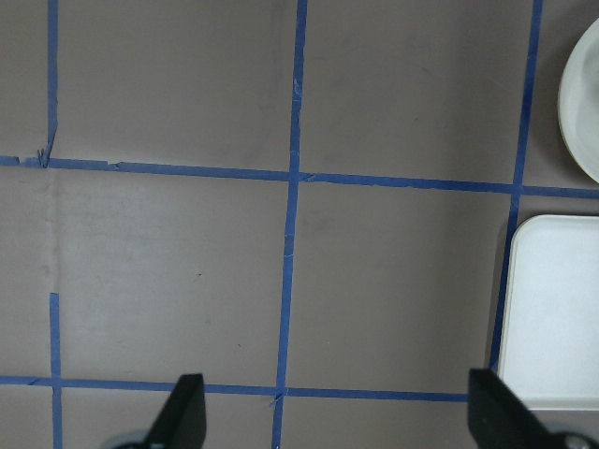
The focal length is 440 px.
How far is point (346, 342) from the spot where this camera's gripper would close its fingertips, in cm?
33.4

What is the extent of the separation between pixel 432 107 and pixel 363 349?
27.2 cm

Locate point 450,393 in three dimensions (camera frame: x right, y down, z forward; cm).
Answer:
(17.0, 19.3, 49.7)

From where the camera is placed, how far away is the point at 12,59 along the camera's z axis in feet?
1.40

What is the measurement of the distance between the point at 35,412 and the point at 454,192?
0.52 metres

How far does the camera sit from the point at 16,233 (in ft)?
1.49

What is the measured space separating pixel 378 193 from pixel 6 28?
40.6 centimetres

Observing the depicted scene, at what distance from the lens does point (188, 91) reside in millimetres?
439

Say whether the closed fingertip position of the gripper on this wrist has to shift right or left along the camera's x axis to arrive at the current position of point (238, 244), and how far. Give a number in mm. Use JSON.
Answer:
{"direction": "left", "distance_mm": 79}

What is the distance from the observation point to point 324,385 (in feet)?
1.61

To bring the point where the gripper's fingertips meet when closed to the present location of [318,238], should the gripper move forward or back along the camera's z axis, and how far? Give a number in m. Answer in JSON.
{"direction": "forward", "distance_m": 0.306}

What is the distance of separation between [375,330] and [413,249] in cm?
10.0

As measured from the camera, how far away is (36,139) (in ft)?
1.44

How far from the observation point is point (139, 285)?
1.529ft

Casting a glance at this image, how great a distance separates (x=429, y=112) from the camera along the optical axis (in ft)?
1.48

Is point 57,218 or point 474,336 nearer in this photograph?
point 57,218

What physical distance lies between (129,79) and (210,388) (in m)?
0.34

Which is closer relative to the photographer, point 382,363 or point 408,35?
point 408,35

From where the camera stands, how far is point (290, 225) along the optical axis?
463 millimetres

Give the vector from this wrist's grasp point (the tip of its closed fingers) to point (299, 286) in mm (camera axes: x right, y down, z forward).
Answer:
(-14, 10, 313)

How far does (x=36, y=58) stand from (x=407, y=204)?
1.322 ft

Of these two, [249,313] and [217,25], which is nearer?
[217,25]

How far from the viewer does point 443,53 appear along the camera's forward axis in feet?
1.45

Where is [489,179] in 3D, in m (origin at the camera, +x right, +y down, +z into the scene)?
(0.199, -0.048, 0.463)

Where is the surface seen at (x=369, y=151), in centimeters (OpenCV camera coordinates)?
(7.1, -7.7, 45.4)
